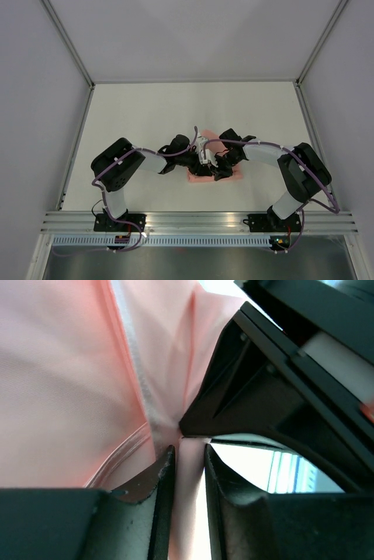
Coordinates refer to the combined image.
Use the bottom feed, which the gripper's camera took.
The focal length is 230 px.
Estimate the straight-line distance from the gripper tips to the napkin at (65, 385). about 3.1 inches
